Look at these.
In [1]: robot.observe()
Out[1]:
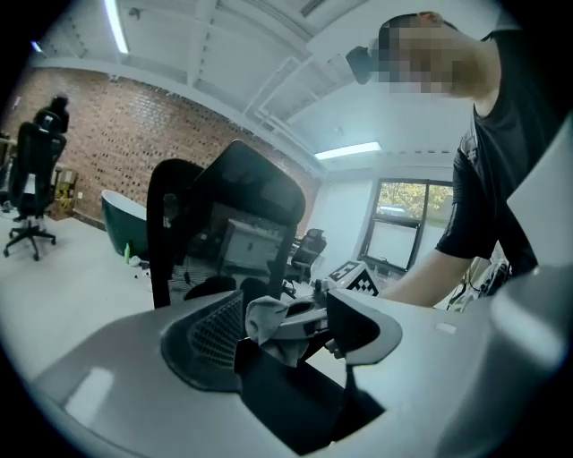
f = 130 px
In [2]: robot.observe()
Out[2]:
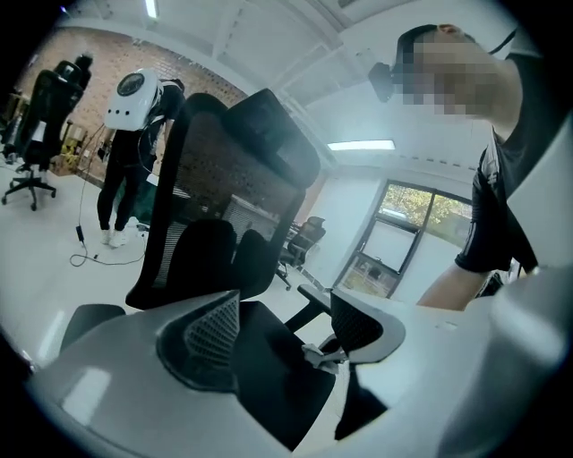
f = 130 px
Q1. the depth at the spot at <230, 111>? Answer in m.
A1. 0.24 m

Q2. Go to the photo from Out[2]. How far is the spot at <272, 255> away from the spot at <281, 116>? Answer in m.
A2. 0.47 m

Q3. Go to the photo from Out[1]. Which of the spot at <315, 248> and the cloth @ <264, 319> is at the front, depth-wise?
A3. the cloth @ <264, 319>

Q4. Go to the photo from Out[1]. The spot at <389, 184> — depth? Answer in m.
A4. 2.31 m

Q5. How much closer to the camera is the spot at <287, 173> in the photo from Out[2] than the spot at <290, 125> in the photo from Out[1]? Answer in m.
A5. 1.63 m

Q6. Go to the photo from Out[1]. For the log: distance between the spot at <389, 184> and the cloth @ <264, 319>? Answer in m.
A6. 3.19 m

